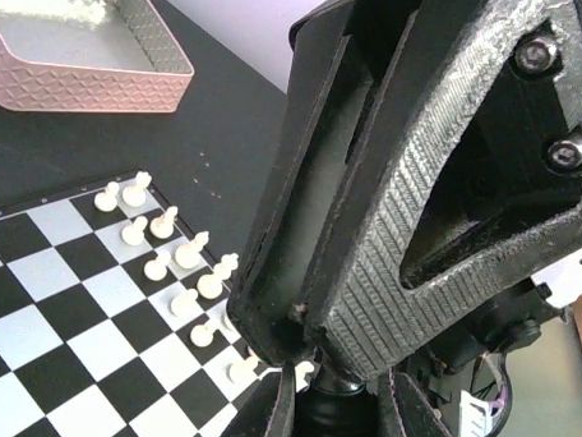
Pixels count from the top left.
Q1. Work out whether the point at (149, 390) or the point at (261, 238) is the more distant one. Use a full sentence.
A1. Of the point at (149, 390) and the point at (261, 238), the one farther from the camera is the point at (149, 390).

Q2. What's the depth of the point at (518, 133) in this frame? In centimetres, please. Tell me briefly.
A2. The point at (518, 133) sits 9.6 cm from the camera.

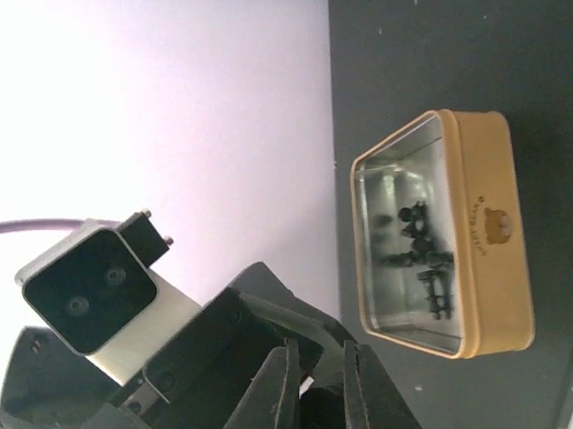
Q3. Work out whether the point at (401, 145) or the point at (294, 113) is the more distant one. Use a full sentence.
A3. Of the point at (401, 145) and the point at (294, 113), the one farther from the camera is the point at (294, 113).

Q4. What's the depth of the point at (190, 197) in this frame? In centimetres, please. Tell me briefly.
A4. The point at (190, 197) sits 73.3 cm from the camera.

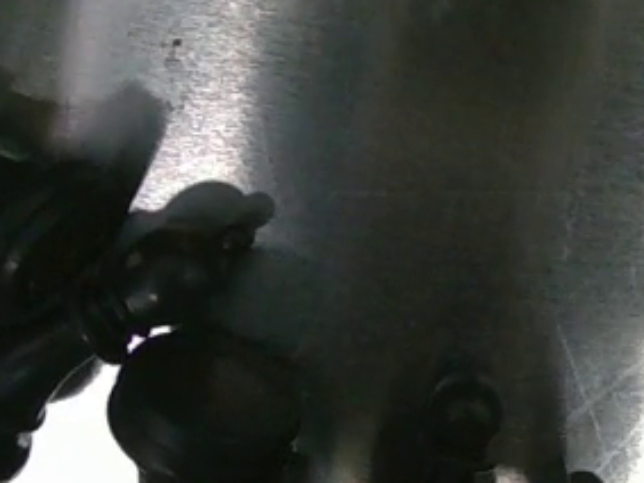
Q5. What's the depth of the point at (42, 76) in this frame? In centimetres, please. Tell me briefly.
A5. The point at (42, 76) sits 9.7 cm from the camera.

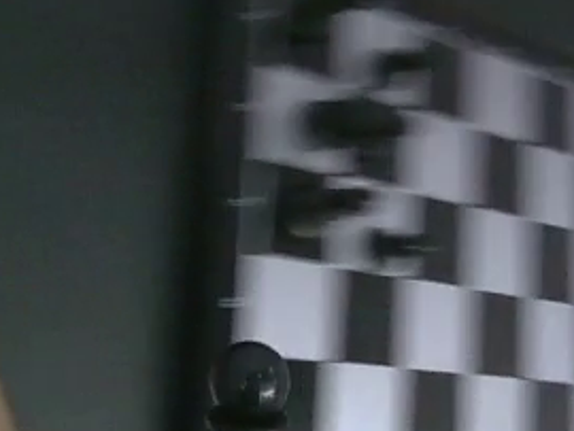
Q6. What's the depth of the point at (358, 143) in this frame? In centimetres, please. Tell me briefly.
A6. The point at (358, 143) sits 29.0 cm from the camera.

